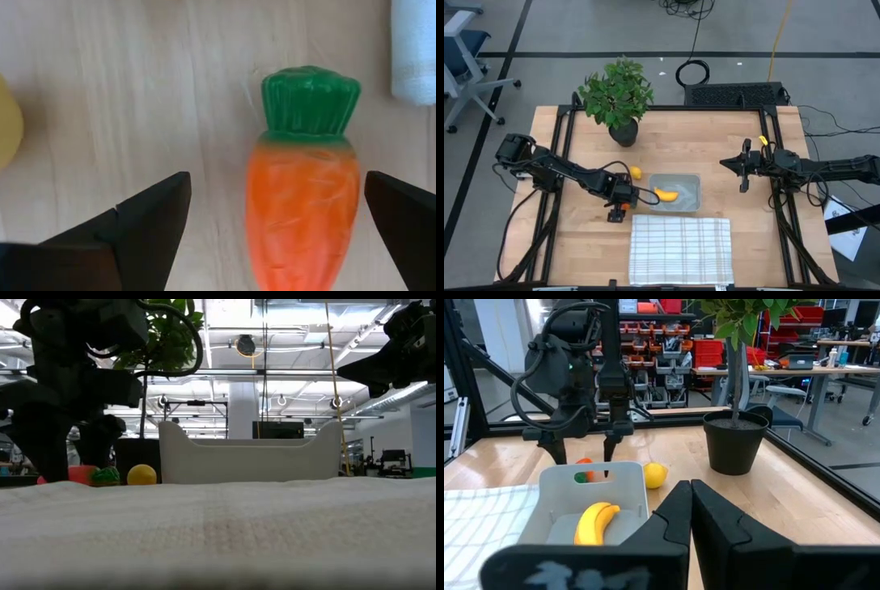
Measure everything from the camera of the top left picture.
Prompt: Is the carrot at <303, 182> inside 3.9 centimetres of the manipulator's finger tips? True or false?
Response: true

